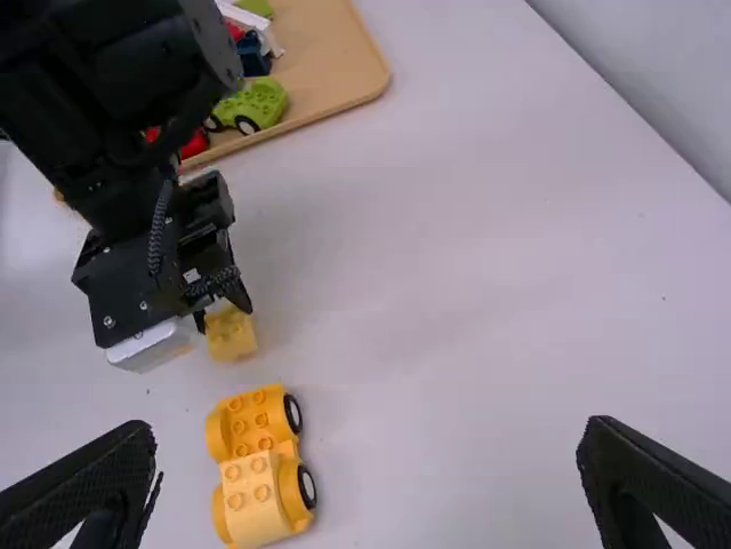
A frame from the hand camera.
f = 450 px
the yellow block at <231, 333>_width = 3.5 cm
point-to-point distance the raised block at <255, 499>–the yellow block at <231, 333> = 12.1 cm
